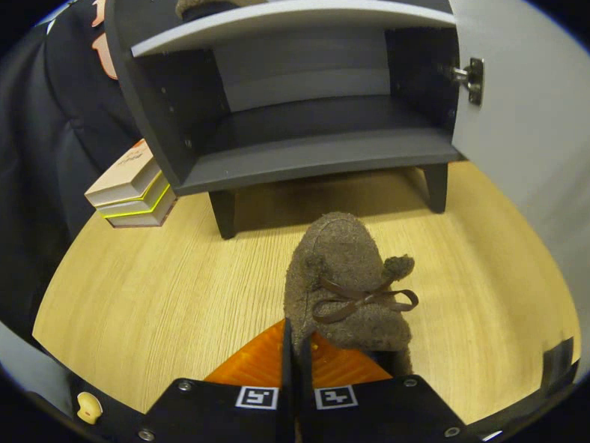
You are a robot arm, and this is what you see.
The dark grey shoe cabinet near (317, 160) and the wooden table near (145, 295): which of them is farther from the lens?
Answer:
The wooden table is more distant.
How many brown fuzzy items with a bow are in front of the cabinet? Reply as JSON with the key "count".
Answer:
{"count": 1}
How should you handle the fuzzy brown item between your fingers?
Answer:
I should hold its soft body gently but securely, and avoid pulling on the thin bow.
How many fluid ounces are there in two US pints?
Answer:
Two US pints make 32 US fluid ounces.
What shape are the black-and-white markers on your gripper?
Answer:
The markers on my gripper look square.
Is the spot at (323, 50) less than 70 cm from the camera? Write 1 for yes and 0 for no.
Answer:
1
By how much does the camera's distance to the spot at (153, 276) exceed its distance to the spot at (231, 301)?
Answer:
Roughly 4.5 cm farther from the camera.
